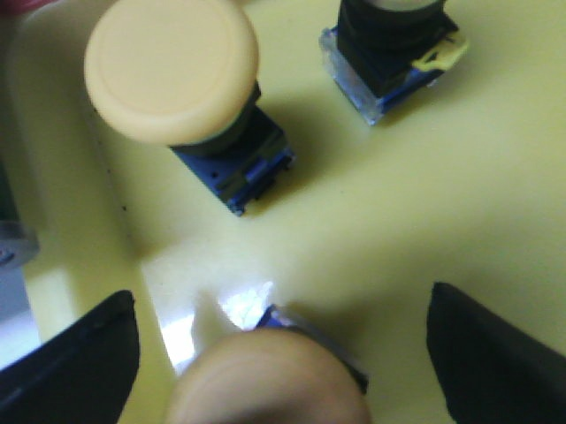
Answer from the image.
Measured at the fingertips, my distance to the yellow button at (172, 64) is 7 cm.
